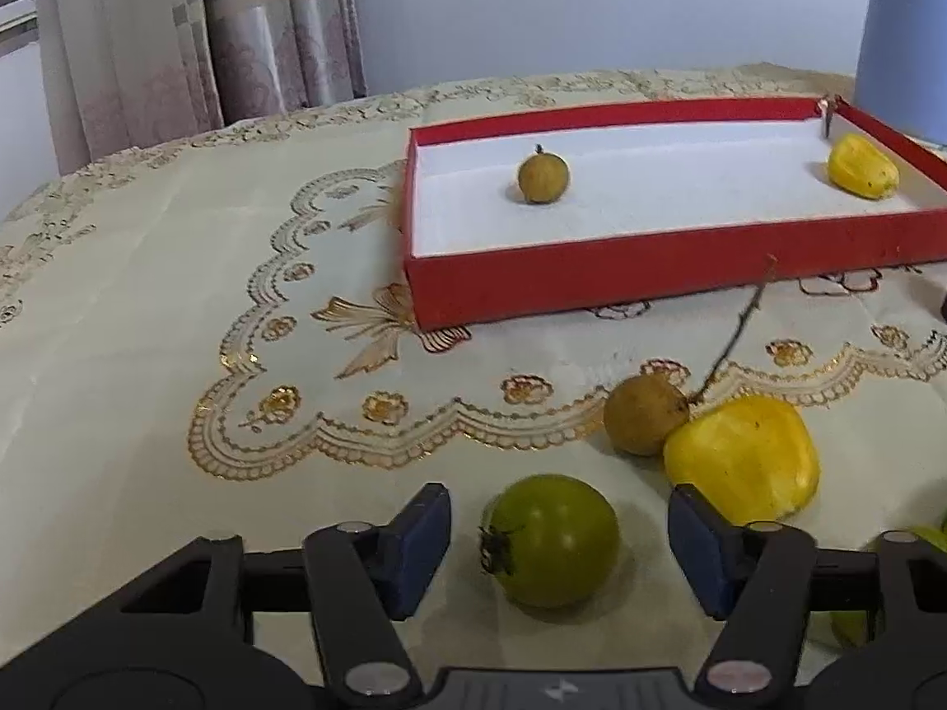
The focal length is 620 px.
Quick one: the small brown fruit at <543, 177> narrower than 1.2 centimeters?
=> no
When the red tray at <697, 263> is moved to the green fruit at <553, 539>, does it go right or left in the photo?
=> left
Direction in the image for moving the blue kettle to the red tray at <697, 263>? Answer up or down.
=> down
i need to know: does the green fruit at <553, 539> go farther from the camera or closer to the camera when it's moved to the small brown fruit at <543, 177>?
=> farther
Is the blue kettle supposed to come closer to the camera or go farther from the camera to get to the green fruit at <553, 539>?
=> closer
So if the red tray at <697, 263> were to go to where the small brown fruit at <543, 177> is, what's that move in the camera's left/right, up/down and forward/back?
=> 6.8 centimeters left, 5.8 centimeters up, 7.3 centimeters forward
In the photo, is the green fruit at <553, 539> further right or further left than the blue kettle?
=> left
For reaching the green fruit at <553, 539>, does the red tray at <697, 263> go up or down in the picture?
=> down
